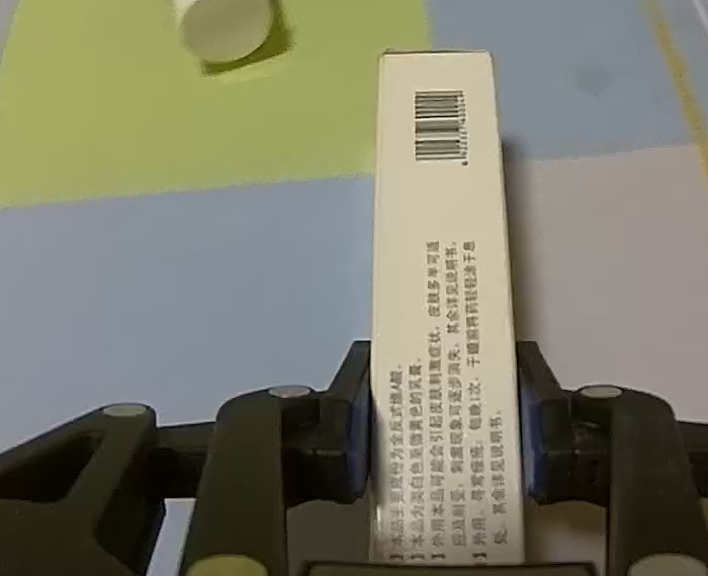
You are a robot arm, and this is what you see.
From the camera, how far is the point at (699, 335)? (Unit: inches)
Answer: 6.8 inches
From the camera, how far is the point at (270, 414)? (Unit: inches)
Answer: 4.1 inches
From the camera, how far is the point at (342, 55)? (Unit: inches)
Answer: 8.6 inches
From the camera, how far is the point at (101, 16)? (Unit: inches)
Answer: 9.4 inches
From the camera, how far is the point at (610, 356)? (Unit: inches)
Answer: 6.9 inches
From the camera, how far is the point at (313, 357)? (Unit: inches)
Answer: 7.3 inches
